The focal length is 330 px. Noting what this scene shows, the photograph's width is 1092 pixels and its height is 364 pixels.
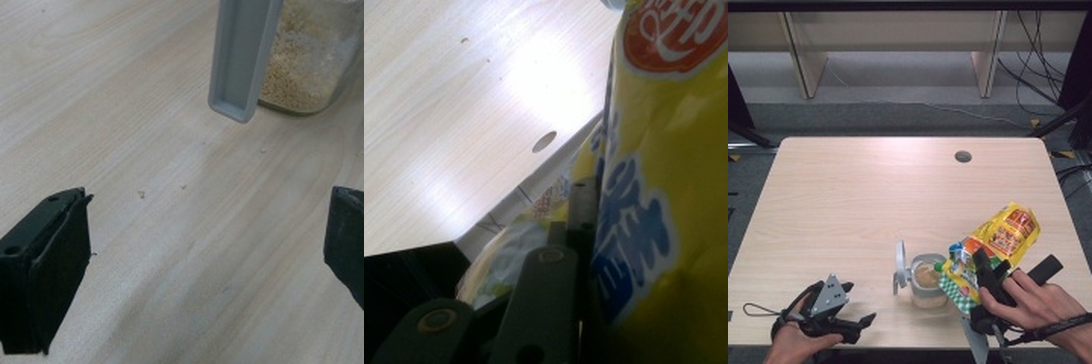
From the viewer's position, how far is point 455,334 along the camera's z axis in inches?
2.47

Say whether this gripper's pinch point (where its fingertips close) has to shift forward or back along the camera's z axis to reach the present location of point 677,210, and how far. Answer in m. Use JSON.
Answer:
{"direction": "back", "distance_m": 0.048}

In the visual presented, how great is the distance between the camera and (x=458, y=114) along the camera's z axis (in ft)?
1.04

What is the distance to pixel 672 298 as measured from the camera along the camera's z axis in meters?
0.06

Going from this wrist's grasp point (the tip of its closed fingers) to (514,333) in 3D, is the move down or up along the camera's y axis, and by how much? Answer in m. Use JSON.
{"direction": "down", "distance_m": 0.020}

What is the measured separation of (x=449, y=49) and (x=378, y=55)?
50 mm

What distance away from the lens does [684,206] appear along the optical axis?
61 millimetres

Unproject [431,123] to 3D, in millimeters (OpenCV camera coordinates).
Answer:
(-101, -52, 309)

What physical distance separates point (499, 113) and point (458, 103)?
5.1cm

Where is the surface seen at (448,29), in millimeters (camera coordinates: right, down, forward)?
(-69, -109, 245)

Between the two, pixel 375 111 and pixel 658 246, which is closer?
pixel 658 246

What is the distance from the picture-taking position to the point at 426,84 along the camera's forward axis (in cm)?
27.2

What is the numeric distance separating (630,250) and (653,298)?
1.1cm

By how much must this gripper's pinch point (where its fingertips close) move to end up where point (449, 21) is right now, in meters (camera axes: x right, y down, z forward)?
(-0.089, -0.119, 0.130)

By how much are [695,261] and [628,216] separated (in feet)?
0.06

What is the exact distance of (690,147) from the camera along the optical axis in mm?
63

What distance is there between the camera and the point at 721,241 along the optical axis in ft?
0.18

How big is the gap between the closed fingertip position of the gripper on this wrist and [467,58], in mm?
212

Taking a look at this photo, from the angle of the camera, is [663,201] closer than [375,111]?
Yes

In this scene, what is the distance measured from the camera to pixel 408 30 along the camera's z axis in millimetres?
228

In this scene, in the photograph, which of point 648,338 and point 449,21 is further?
point 449,21

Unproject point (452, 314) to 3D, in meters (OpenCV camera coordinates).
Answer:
(-0.018, 0.026, 0.068)

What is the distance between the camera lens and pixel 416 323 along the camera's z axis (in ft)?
0.22

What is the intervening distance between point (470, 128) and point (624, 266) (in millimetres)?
295
